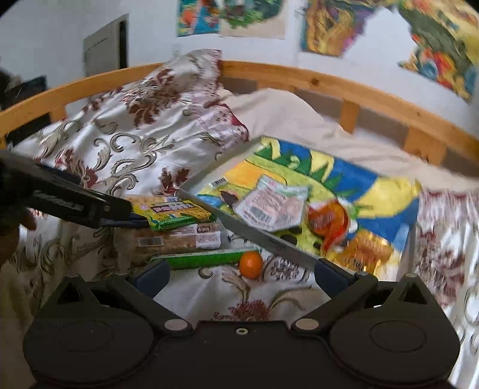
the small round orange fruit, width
0.029 meters
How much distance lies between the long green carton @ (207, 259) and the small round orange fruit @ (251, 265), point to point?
0.053 meters
